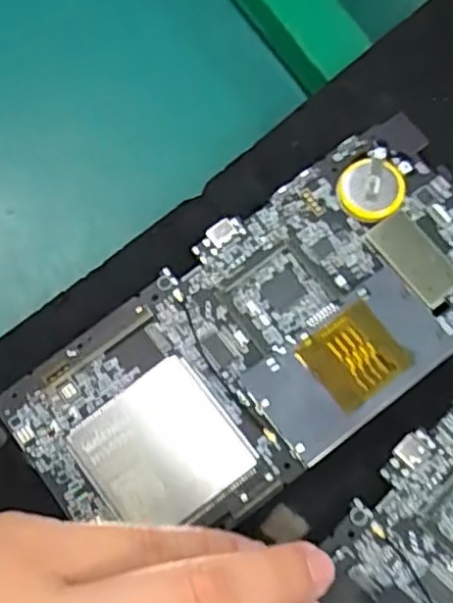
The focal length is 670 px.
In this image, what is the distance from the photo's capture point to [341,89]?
22.8 cm

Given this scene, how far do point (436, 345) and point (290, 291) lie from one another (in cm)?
4.6

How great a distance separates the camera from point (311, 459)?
188 mm

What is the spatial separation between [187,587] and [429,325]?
4.02 inches

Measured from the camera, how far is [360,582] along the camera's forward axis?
177mm

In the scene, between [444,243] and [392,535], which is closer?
[392,535]

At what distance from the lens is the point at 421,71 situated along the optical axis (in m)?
0.23

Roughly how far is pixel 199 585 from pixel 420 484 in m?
0.07

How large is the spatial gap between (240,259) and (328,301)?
1.19 inches

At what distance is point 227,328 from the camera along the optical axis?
20.2 centimetres

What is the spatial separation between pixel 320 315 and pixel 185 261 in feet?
0.15

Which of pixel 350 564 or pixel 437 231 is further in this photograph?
pixel 437 231

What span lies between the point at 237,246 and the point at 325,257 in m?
0.03

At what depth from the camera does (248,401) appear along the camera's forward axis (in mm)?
196

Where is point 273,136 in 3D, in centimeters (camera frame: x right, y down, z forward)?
(1.6, -5.5, 22.9)

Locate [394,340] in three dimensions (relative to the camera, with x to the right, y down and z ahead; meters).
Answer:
(0.049, 0.011, 0.193)

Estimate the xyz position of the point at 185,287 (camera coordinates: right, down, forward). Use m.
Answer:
(-0.012, -0.004, 0.206)

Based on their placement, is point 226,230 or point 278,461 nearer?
point 278,461

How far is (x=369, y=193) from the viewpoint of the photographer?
8.13 inches

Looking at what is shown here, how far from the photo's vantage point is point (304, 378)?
19.1 cm

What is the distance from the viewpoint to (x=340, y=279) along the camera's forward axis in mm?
203
